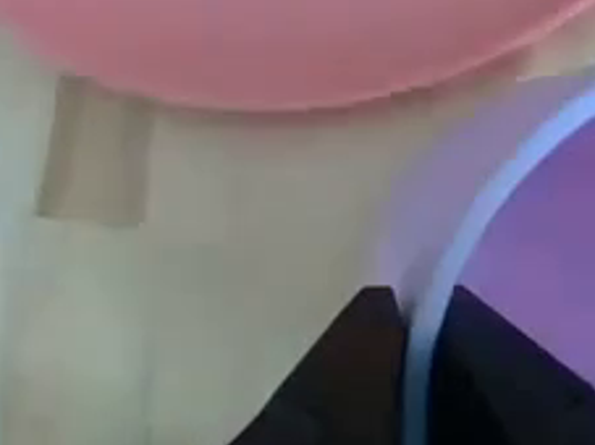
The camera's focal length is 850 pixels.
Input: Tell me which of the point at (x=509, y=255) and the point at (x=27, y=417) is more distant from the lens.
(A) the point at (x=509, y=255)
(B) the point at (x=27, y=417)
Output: (B)
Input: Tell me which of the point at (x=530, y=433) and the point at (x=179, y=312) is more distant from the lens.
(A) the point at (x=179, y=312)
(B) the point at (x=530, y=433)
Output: (A)
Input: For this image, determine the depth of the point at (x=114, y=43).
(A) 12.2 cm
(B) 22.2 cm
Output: (B)
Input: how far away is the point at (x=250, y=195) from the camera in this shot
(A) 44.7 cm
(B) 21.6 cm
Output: (B)
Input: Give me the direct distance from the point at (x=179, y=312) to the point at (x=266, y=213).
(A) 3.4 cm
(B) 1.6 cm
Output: (A)
